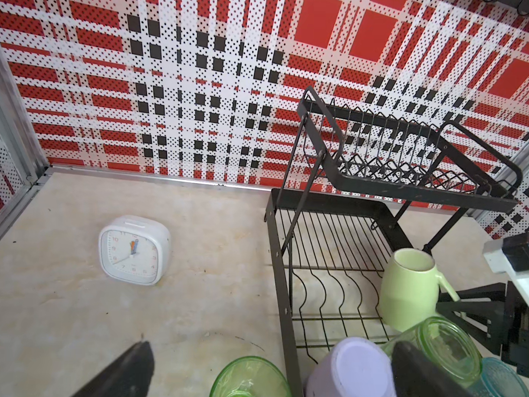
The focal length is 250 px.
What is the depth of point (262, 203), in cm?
59.4
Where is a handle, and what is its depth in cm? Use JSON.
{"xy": [445, 285], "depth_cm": 36.2}
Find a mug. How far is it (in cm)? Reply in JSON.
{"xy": [413, 280], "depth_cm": 36.2}
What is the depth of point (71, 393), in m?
0.286
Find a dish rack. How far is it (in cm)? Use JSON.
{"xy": [336, 237], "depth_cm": 56.3}
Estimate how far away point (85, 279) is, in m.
0.377
